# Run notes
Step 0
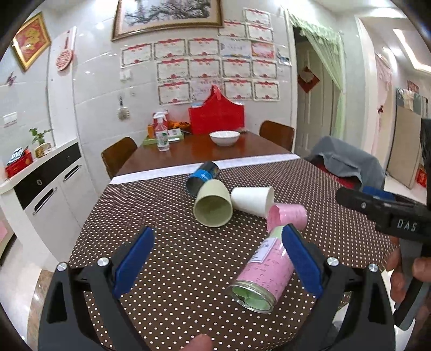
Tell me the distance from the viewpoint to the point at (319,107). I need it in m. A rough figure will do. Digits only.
1.9

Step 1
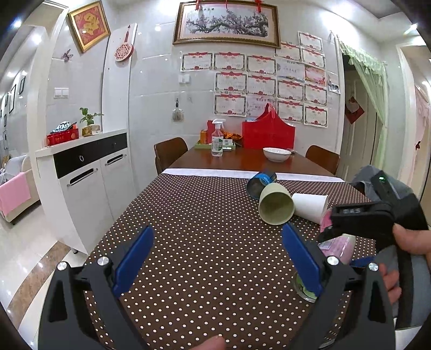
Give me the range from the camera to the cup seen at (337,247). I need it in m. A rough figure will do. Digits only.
0.2

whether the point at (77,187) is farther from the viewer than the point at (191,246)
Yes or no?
yes

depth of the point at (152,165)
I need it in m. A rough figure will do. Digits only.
1.5

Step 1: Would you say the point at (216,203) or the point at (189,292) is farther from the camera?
point at (216,203)

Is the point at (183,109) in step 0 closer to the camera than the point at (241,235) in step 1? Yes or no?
no

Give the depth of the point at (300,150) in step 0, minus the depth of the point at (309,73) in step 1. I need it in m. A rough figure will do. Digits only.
1.3

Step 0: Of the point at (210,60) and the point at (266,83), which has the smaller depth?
point at (210,60)

